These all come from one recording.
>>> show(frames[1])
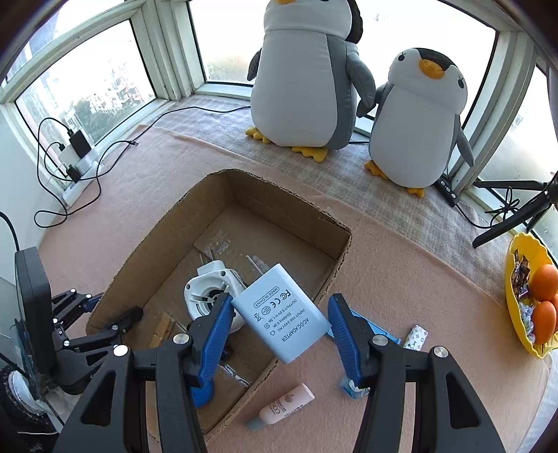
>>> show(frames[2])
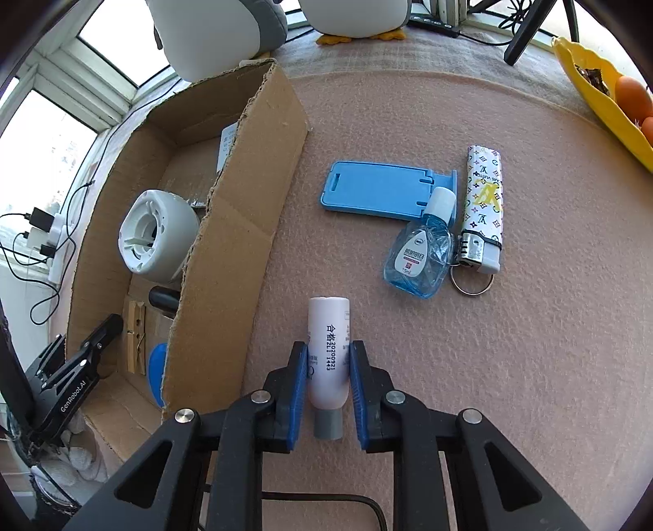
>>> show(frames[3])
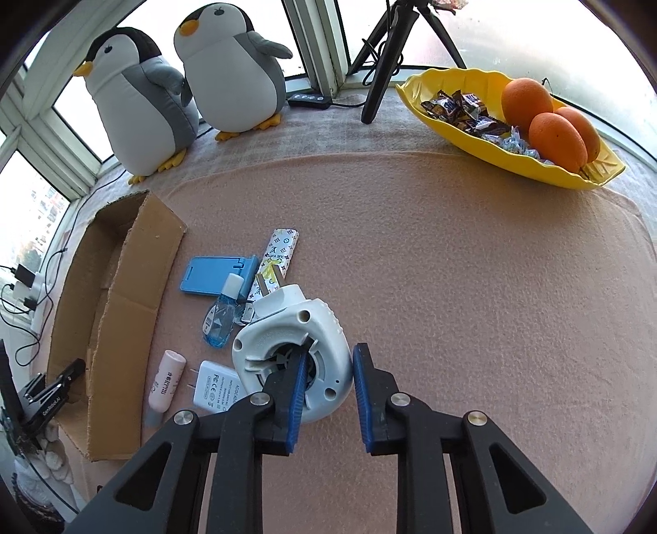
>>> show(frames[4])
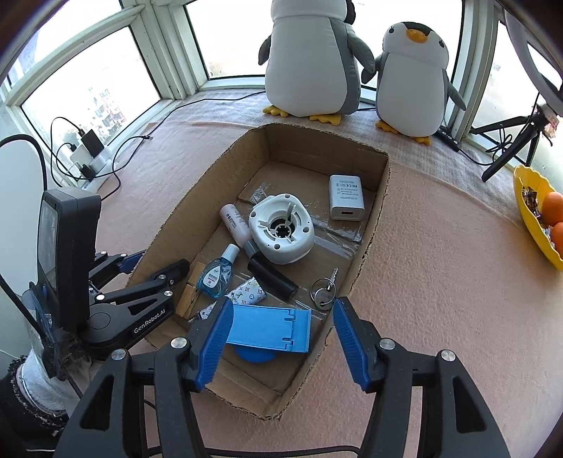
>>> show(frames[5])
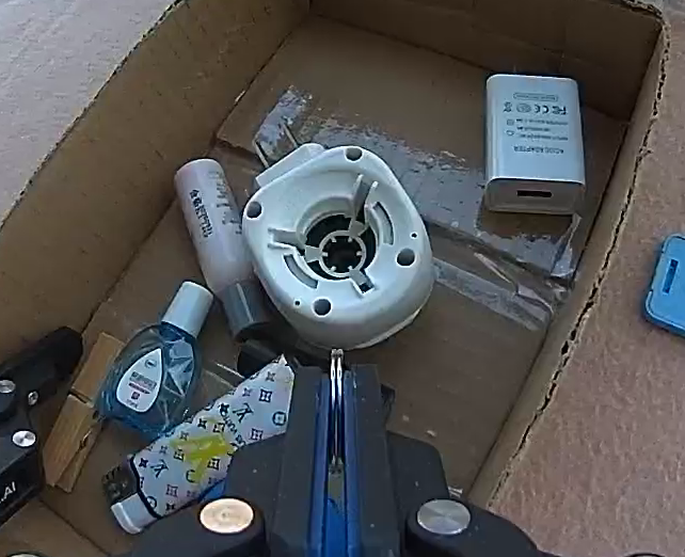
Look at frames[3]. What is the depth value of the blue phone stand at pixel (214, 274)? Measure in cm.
The camera is 20.2 cm from the blue phone stand at pixel (214, 274).
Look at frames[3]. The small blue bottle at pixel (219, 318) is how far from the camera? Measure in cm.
I'd estimate 16.8 cm.
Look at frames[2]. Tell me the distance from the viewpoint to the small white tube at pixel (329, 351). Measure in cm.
Roughly 11.1 cm from the viewpoint.
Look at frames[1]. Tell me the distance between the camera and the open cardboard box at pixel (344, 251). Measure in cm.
I'd say 18.2 cm.
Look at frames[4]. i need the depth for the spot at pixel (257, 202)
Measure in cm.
Close to 25.2 cm.
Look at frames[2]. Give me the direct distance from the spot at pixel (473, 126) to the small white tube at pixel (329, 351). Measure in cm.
Roughly 17.7 cm in a straight line.
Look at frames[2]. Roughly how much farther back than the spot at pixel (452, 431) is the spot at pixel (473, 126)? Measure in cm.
It's 6.8 cm farther away.
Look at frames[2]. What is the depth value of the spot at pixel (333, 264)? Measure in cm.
It's roughly 13.9 cm from the lens.
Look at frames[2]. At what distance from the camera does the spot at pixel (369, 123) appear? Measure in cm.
Roughly 15.2 cm from the viewpoint.
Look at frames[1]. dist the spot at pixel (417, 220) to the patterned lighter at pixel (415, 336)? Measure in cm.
Close to 16.1 cm.
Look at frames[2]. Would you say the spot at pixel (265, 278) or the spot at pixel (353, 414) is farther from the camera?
My answer is the spot at pixel (265, 278).
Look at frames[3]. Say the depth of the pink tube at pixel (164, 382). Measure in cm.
Looks like 16.0 cm.
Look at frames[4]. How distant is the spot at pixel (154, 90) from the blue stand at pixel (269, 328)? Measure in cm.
71.2 cm or so.
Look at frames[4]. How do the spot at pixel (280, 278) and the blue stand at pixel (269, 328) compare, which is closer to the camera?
The blue stand at pixel (269, 328) is in front.
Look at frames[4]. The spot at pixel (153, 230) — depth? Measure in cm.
About 26.8 cm from the camera.
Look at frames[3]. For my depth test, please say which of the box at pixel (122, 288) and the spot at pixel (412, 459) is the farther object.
The box at pixel (122, 288) lies farther out.
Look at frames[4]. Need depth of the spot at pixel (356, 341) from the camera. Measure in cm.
Approximately 7.8 cm.
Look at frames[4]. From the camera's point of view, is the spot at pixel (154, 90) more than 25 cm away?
Yes
